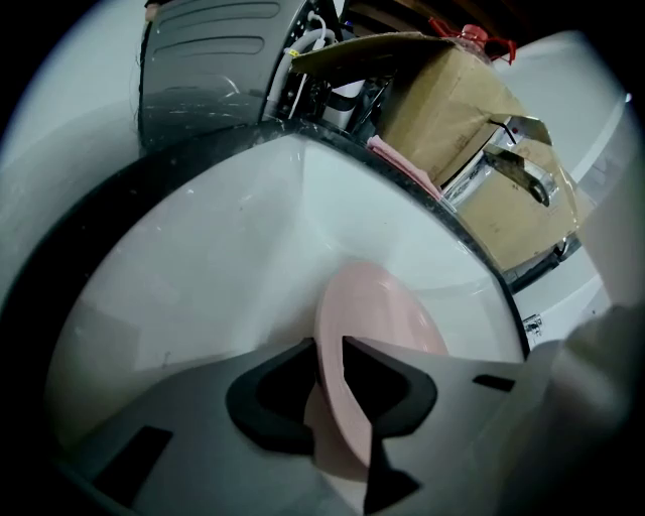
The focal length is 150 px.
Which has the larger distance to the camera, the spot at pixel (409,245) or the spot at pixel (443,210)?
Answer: the spot at pixel (409,245)
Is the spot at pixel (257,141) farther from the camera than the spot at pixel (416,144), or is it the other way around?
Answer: the spot at pixel (416,144)
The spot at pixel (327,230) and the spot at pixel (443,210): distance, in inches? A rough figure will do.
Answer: 6 inches
